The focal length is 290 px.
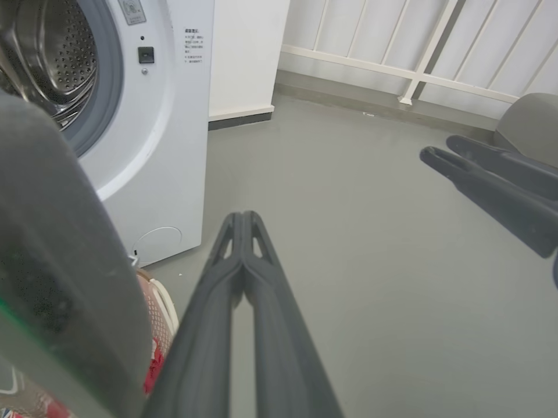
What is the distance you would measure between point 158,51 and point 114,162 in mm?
190

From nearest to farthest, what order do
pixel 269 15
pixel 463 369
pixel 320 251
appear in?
pixel 463 369 < pixel 320 251 < pixel 269 15

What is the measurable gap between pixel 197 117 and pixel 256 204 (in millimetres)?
466

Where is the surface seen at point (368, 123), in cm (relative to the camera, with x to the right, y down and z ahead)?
(48.1, -46.8, 157.6)

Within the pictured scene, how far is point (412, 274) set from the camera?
82.2 cm

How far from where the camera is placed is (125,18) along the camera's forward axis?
33.8 centimetres

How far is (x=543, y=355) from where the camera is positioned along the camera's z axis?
0.70m

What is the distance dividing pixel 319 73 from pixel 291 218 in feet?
4.46

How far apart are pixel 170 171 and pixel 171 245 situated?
0.21m

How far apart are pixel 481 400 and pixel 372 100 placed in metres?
1.57

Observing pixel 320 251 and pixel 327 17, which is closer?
pixel 320 251

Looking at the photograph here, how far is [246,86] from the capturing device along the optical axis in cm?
119.2

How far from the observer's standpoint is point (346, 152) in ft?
4.22

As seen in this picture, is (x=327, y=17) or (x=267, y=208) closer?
(x=267, y=208)

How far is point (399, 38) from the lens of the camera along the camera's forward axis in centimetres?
165.7

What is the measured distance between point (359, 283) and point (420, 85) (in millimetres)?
1559

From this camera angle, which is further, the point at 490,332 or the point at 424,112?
the point at 424,112

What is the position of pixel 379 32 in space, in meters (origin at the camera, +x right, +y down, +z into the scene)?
(0.583, -1.029, 1.658)

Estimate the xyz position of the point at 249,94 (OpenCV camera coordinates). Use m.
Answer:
(-0.130, -0.505, 1.235)

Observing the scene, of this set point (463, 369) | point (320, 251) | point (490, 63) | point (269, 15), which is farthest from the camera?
point (490, 63)

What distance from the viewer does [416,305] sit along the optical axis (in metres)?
0.75

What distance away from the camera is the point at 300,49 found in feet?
5.73

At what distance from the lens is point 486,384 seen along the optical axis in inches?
24.67
